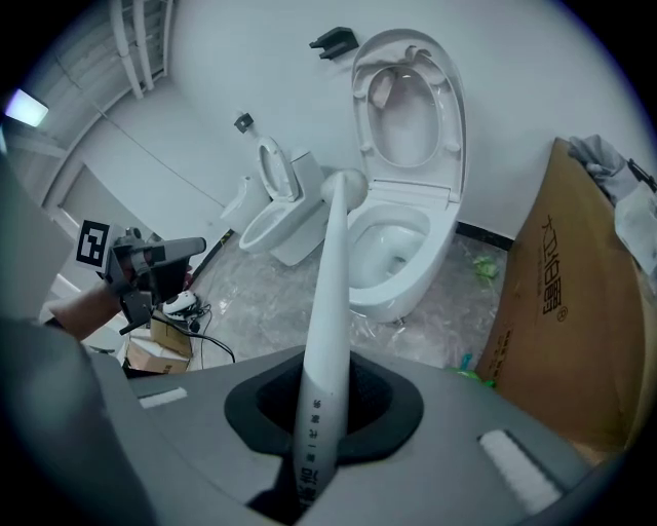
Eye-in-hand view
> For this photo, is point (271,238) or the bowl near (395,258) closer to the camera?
bowl near (395,258)
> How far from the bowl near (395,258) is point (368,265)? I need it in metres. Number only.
0.169
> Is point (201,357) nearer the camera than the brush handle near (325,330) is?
No
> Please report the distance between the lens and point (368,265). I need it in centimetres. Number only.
64.9
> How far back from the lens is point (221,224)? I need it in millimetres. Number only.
2051
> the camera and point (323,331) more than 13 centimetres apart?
No
